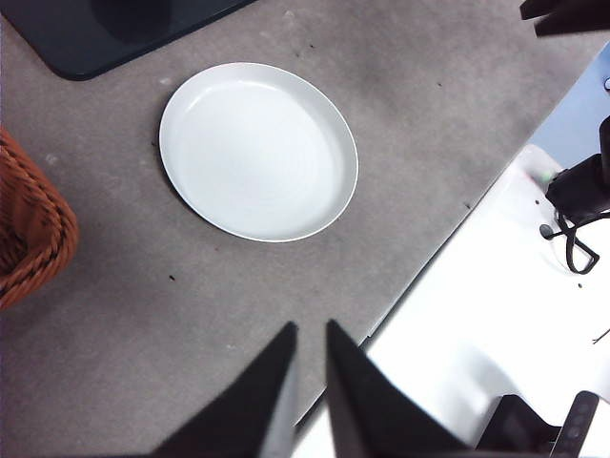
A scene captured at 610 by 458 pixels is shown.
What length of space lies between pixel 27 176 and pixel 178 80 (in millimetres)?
183

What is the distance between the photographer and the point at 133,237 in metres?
0.35

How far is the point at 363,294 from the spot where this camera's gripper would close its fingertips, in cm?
28.7

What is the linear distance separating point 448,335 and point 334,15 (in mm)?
386

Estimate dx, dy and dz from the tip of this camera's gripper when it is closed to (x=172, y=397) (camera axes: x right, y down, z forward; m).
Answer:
(-0.104, 0.095, 0.200)

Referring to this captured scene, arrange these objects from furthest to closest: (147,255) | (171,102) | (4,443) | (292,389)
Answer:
1. (171,102)
2. (147,255)
3. (4,443)
4. (292,389)

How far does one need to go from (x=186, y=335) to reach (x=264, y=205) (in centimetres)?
13.1

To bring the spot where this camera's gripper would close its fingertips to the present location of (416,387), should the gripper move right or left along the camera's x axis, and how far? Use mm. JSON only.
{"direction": "right", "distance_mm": 92}

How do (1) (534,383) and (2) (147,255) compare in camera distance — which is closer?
(2) (147,255)

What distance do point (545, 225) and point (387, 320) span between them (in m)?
0.25

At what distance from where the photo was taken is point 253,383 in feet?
0.29

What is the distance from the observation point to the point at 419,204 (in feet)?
1.52

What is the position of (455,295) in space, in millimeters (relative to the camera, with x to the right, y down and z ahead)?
(144, 66, 437)

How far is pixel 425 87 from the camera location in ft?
1.74

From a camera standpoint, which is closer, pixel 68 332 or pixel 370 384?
pixel 370 384

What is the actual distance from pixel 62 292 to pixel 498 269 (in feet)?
1.35

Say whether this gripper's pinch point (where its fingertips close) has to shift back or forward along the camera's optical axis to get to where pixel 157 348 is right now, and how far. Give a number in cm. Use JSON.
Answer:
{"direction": "forward", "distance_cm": 20.8}

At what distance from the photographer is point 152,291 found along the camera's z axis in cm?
34.4

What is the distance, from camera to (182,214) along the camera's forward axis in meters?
0.37

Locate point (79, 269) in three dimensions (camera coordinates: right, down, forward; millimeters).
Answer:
(-177, 30, 332)

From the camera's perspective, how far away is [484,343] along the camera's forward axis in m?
0.43

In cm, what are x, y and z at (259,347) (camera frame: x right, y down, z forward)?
(-4.3, 9.7, 35.6)

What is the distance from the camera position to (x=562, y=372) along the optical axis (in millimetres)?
446

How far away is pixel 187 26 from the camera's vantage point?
0.43 meters

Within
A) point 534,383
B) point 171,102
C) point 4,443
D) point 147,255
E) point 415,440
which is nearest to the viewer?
point 415,440

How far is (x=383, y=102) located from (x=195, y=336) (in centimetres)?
32.7

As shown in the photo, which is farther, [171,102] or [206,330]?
[171,102]
